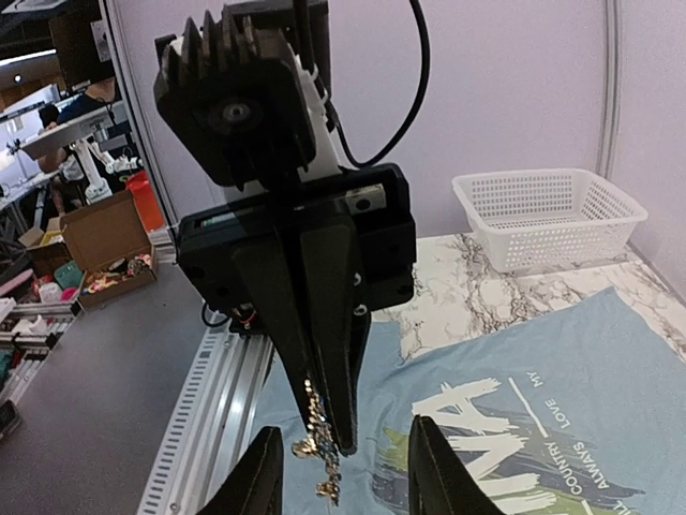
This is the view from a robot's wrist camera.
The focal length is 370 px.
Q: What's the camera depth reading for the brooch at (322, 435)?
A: ~4.1 inches
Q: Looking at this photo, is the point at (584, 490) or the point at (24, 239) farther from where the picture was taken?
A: The point at (24, 239)
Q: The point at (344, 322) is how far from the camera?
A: ~4.7 inches
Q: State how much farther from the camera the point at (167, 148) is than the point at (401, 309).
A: ~6.1 inches
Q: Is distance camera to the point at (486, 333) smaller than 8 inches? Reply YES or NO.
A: NO
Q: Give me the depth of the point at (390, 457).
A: ~14.2 inches
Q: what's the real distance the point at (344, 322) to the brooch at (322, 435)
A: ~1.5 inches
